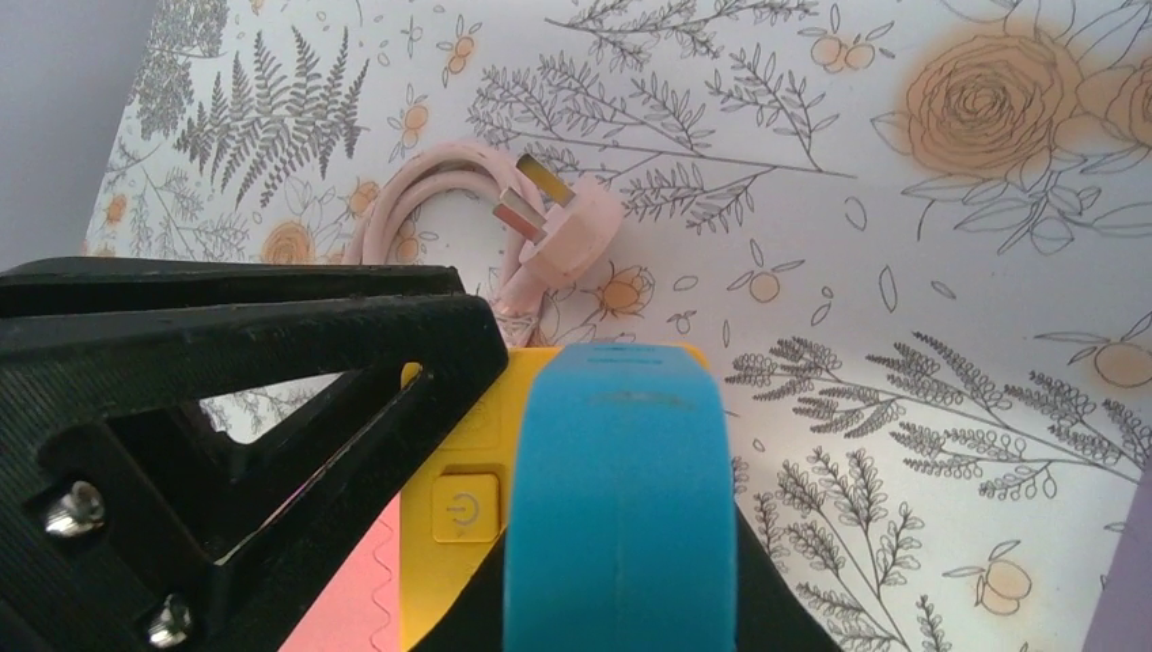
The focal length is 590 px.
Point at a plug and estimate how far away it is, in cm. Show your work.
Position in the image: (569, 234)
Edge pixels: (523, 264), (579, 178)
Apparent size = sqrt((579 - 523)**2 + (264 - 178)**2) = 103 px
Real size ~ 3.4 cm
Distance = focal length * real size / apparent size = 590 * 3.4 / 103 = 19.5 cm
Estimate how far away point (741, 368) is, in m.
0.183
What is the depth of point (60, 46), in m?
0.383
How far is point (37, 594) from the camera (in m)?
0.071
